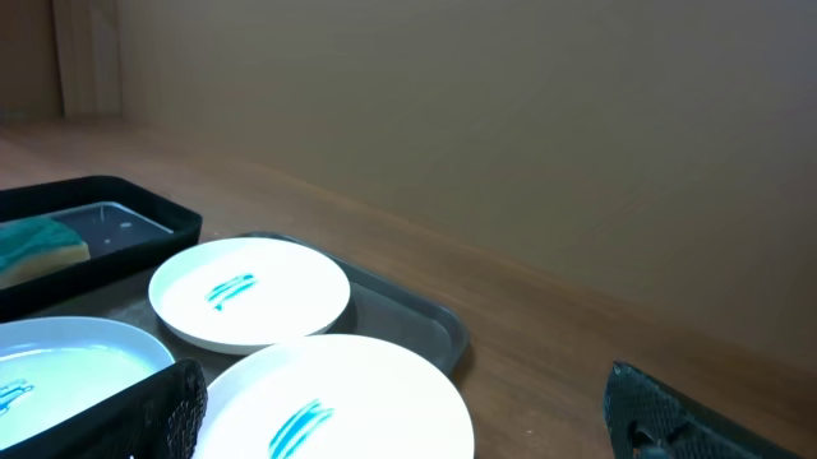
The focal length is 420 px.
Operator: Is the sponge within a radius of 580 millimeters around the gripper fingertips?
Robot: yes
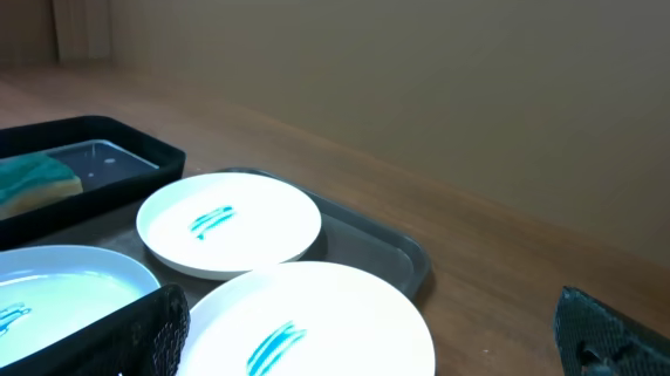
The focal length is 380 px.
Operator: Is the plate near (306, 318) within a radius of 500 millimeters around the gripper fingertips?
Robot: yes
